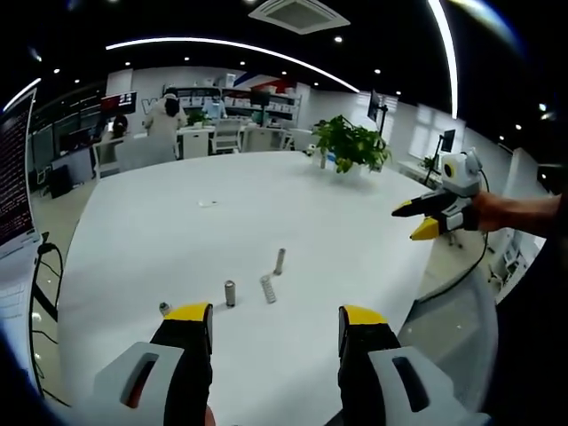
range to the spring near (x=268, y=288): 31.7 cm
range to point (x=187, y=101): 402.3 cm
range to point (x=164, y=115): 172.3 cm
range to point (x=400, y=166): 277.0 cm
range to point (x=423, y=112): 354.6 cm
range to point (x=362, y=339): 6.6 cm
